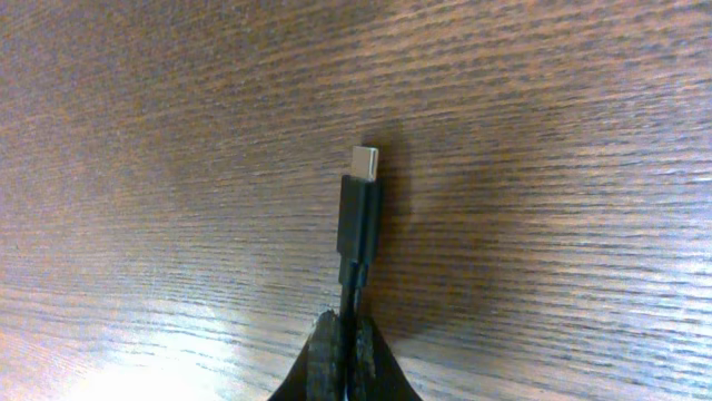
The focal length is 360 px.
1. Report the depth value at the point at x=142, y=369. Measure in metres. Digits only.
0.167
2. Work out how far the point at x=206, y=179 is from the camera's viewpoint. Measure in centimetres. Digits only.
11.5
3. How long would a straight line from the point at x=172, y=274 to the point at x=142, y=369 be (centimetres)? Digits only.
6.6
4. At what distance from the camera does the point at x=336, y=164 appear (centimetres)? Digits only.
9.2
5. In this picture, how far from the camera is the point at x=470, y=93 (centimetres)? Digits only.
7.4
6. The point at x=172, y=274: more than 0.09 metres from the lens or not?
yes
